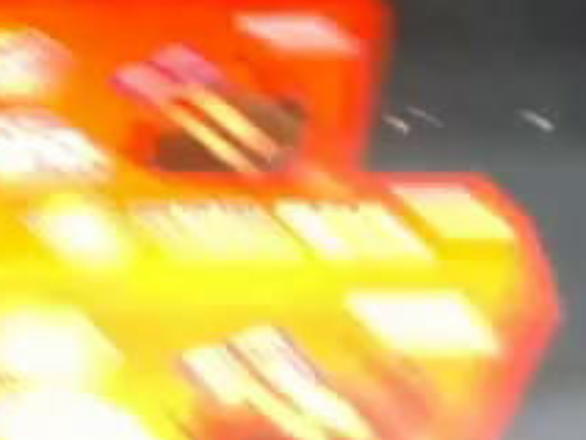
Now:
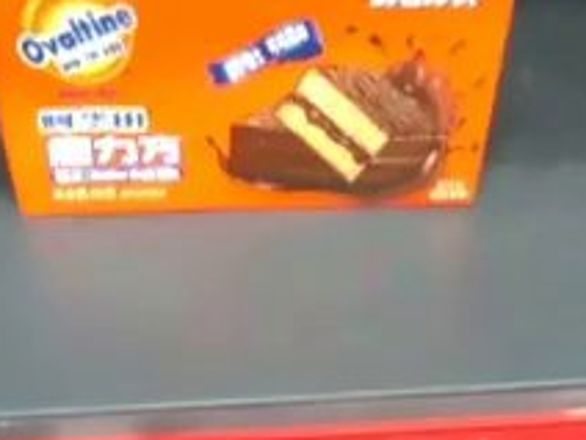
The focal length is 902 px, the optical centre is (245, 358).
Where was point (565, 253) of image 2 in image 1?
out of view
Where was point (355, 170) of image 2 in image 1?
out of view
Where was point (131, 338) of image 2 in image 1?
out of view
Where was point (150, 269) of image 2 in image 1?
out of view
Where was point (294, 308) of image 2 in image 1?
out of view
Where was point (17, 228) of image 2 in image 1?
out of view
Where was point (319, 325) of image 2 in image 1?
out of view
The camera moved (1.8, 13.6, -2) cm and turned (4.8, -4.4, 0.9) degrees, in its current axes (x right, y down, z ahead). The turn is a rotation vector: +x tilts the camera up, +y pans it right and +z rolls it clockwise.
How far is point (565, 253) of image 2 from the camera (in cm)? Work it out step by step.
Match in image 1: out of view, so can't triangulate
Depth ≈ 34.2 cm
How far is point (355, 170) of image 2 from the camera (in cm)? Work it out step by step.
Match in image 1: out of view, so can't triangulate
Depth ≈ 35.3 cm
